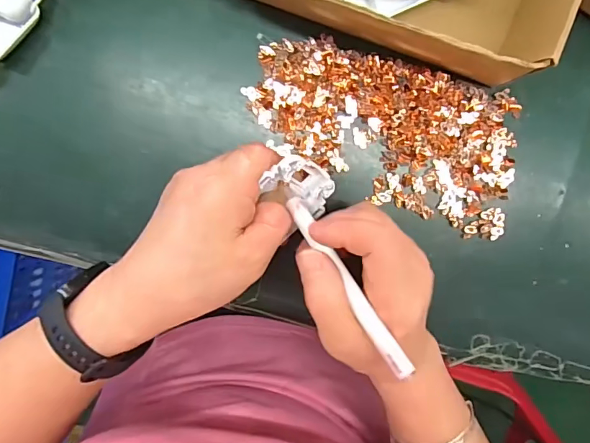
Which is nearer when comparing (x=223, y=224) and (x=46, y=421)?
(x=223, y=224)

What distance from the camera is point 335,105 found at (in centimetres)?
29.2

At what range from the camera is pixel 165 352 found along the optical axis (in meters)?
0.411

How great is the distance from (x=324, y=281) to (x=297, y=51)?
15.4 centimetres

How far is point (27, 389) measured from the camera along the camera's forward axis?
0.264m

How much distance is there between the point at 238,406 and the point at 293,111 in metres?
0.209

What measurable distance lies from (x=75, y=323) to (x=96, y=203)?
0.089 m

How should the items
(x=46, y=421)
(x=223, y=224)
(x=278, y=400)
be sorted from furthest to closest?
1. (x=278, y=400)
2. (x=46, y=421)
3. (x=223, y=224)

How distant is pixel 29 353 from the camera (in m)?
0.264

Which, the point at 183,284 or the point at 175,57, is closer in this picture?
the point at 183,284

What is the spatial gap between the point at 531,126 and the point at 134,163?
27.4 centimetres

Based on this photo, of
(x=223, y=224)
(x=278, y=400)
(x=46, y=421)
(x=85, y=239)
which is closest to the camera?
(x=223, y=224)

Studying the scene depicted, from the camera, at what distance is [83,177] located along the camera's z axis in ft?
0.983

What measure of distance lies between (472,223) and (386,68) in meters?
0.124

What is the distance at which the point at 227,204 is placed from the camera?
0.225 metres

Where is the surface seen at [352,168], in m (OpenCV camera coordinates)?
(0.041, -0.037, 0.302)

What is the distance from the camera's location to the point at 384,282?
0.224 meters

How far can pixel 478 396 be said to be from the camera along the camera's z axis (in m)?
1.050

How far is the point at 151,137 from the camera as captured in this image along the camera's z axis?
0.980 feet

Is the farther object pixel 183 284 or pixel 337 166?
pixel 337 166

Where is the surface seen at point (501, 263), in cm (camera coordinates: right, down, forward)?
(15.0, 3.0, 31.0)

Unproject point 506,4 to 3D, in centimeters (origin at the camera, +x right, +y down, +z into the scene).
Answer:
(14.6, -15.0, 28.8)

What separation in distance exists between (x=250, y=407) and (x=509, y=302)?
20.2cm
